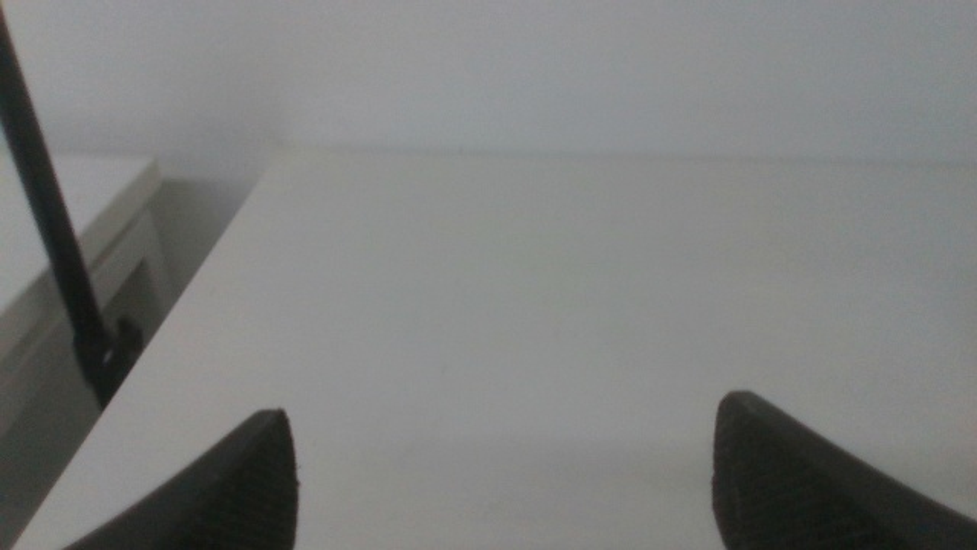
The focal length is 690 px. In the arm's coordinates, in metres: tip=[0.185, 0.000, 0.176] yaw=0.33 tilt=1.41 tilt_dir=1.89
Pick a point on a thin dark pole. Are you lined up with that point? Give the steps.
Thin dark pole: pixel (54, 229)
Where the gripper would land if lowered straight down: below the image
Error right in the image ~ -0.268 m
Error up in the image ~ 0.301 m
Image right, in the arm's axes = (cos(yaw), sin(yaw)) = (cos(0.33), sin(0.33)) = (0.946, 0.324)
Image up, in the arm's axes = (-sin(yaw), cos(yaw)) = (-0.324, 0.946)
Move = error right * image right + error up * image up = -0.268 * (0.946, 0.324) + 0.301 * (-0.324, 0.946) = (-0.351, 0.198) m
New position = tip + move = (0.185, 0.000) + (-0.351, 0.198) = (-0.166, 0.198) m
Distance to move = sqrt((-0.351)**2 + 0.198**2) = 0.403 m
Lined up (within 0.02 m)? 0.403 >= 0.02, so no
